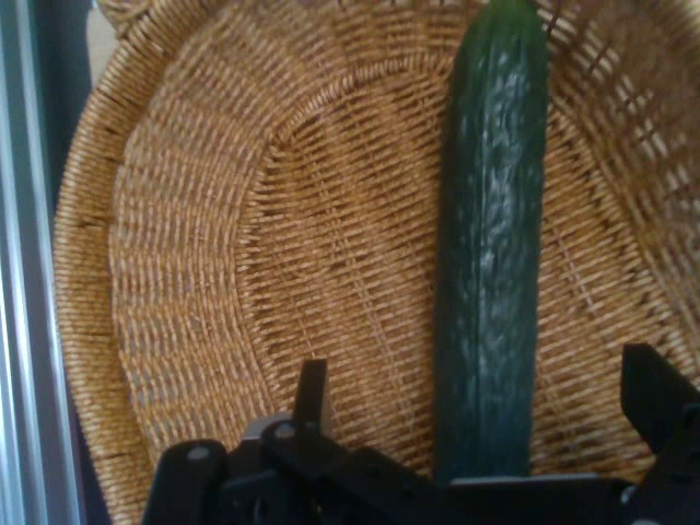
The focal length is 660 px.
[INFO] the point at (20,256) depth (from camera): 0.502 metres
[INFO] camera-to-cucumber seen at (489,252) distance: 0.234 metres
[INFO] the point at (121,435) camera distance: 0.267 metres
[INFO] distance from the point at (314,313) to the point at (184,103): 0.109 metres
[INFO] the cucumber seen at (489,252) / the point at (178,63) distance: 0.154 metres
